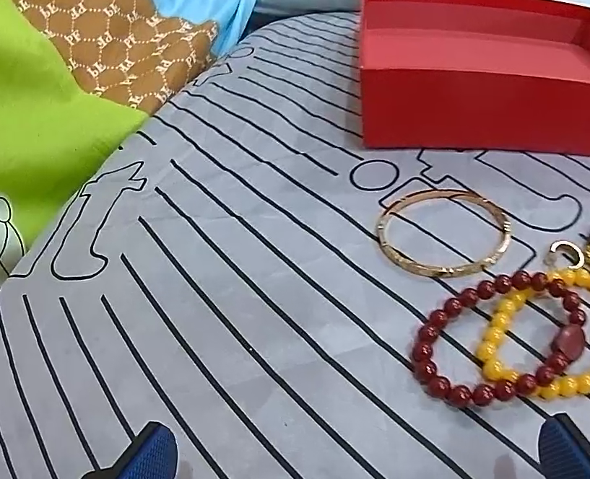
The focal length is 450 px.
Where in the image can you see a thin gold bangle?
(444, 242)

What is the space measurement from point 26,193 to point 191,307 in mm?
191

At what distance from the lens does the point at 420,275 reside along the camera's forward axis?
0.580ft

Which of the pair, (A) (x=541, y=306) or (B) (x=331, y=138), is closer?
(A) (x=541, y=306)

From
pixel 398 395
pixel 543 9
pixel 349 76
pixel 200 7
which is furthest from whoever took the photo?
pixel 200 7

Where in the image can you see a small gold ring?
(571, 253)

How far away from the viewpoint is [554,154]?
0.226m

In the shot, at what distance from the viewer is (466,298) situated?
0.516ft

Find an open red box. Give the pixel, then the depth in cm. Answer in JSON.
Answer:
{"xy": [527, 90], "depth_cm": 20.4}

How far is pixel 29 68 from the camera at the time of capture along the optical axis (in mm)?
288

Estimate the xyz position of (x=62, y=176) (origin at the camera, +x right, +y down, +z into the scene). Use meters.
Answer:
(-0.172, -0.050, 0.294)

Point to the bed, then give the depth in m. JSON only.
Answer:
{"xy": [282, 400], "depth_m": 0.145}

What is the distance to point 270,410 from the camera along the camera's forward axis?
0.143 m

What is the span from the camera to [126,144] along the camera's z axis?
0.290 m

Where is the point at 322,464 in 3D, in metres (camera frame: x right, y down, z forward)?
(0.007, 0.070, 0.127)

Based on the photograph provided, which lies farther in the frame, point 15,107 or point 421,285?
point 15,107

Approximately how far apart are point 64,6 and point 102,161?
0.168 meters

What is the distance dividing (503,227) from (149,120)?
25.5 centimetres

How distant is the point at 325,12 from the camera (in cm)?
46.7

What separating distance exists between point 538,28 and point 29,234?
1.605 feet

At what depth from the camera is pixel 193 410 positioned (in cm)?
14.7
